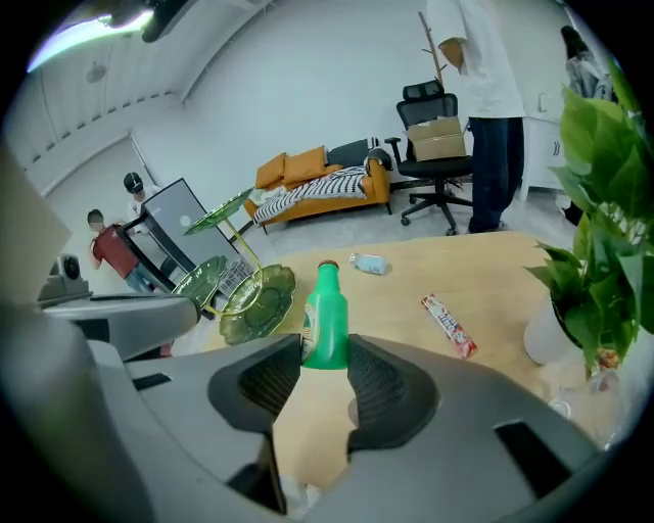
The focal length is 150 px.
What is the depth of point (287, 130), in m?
1.55
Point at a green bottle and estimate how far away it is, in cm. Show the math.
Position in the image: (328, 312)
Opposite edges: (324, 262), (324, 369)
Apparent span = 369 - 262 = 107 px
Real span ≈ 8.5 cm
Distance from the camera = focal length * real span / apparent span = 150 * 8.5 / 107 = 11.9 cm
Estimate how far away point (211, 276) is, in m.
0.29
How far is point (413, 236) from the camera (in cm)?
102.9
